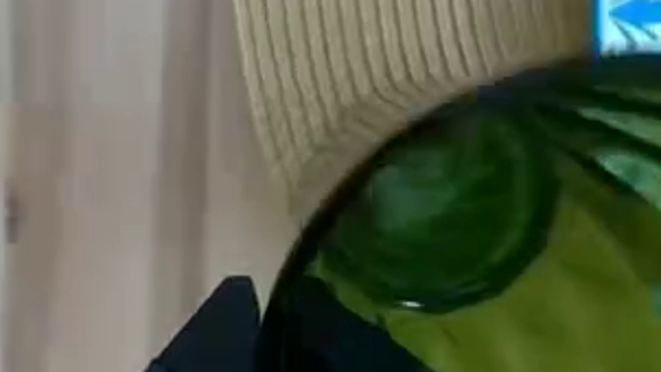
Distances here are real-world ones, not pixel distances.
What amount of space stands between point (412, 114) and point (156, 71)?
7.1 cm

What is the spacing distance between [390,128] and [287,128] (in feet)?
0.092

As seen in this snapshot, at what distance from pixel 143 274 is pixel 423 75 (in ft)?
0.316

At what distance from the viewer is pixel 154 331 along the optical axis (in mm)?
202

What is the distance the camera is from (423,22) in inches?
7.81

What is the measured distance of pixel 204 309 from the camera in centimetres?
9.1

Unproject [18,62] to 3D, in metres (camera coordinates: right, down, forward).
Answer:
(-0.087, -0.035, 0.187)

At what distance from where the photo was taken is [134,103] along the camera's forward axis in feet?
0.633

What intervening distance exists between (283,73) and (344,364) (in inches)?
5.11

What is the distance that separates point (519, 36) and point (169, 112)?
9.7 cm

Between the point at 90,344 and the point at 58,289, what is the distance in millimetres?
19

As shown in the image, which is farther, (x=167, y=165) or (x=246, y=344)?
(x=167, y=165)

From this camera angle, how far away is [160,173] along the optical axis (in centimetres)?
19.6

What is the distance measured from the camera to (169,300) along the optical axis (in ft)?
0.661

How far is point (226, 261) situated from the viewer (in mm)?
202

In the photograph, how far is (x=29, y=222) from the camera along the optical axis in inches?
7.61

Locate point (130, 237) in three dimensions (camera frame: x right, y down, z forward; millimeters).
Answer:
(-58, 15, 198)

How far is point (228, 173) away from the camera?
0.199 meters

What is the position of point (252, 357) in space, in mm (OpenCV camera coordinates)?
(-9, 19, 77)
